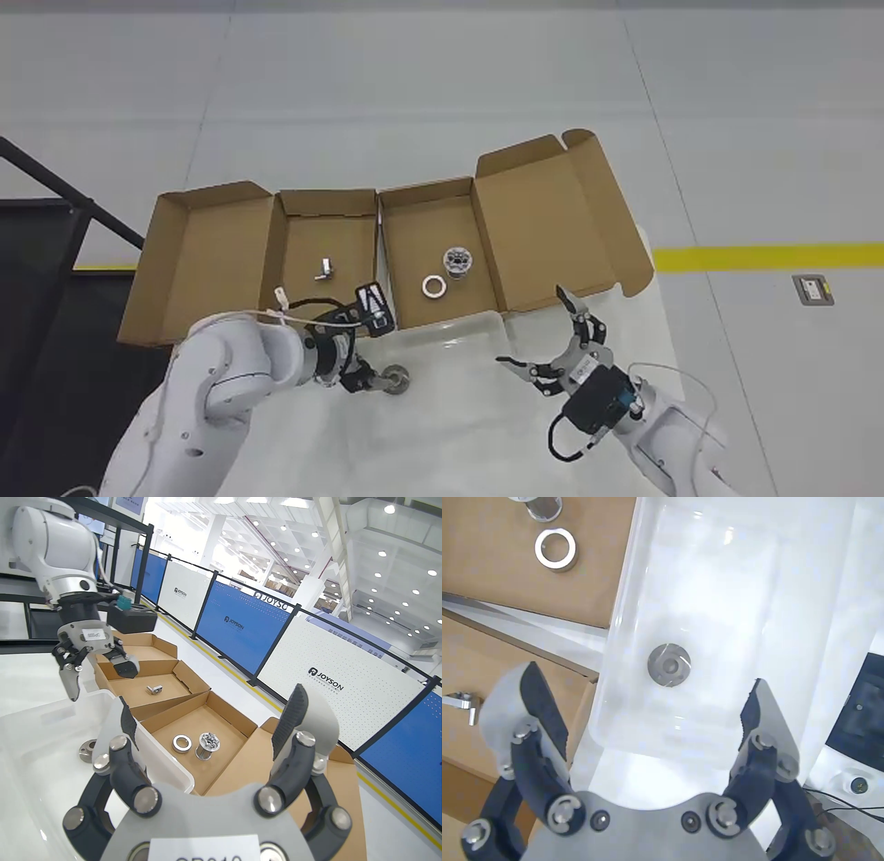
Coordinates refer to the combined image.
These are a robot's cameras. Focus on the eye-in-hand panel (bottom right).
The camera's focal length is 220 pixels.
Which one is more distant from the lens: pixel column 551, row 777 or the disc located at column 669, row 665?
The disc located at column 669, row 665 is deeper.
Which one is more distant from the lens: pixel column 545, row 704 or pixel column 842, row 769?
Pixel column 842, row 769 is deeper.
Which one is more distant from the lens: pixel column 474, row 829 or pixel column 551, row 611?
Pixel column 551, row 611 is deeper.
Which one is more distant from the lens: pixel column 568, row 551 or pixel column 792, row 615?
Pixel column 792, row 615 is deeper.
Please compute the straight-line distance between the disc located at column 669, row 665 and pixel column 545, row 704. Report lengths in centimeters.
They're about 18.6 centimetres apart.
